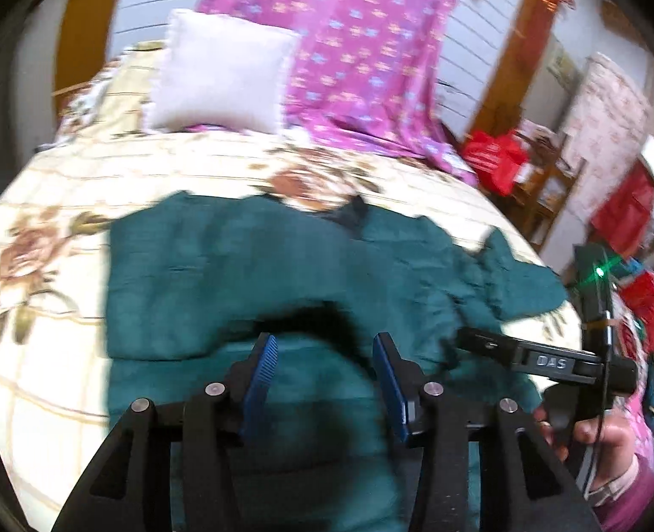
**I need to know: is the red bag at (496, 156) nearer the camera than the purple flowered blanket at (368, 58) is?**
no

**Ranking the white pillow at (224, 75) and the spot at pixel (230, 364) by distance from the camera, which comes out farther?**
white pillow at (224, 75)

**Check if the spot at pixel (501, 312) is closer to camera than the dark green quilted jacket at (283, 263).**
no

**Tell me the distance from the camera to the spot at pixel (240, 440). Answer in cm. Digits only.**
6.1

**How far is the purple flowered blanket at (368, 58) to the dark green quilted jacket at (283, 263) (cm)? Digits only.**
94.1

